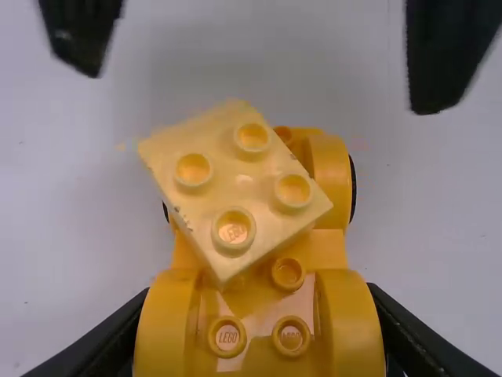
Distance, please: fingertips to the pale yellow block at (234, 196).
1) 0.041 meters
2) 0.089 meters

1

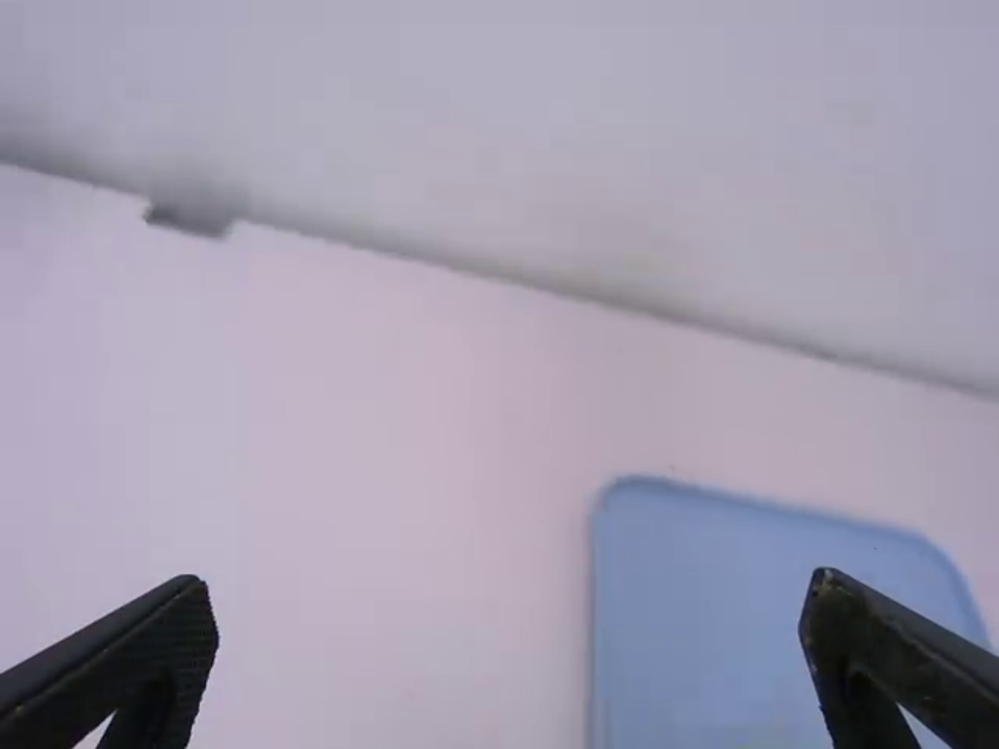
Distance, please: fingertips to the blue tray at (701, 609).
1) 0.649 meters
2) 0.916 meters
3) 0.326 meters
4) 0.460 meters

3

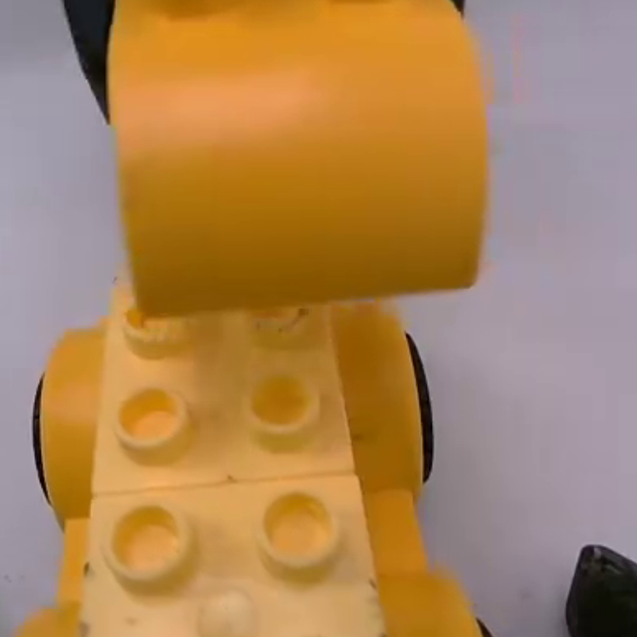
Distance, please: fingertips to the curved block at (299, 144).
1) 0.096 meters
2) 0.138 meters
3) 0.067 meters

3

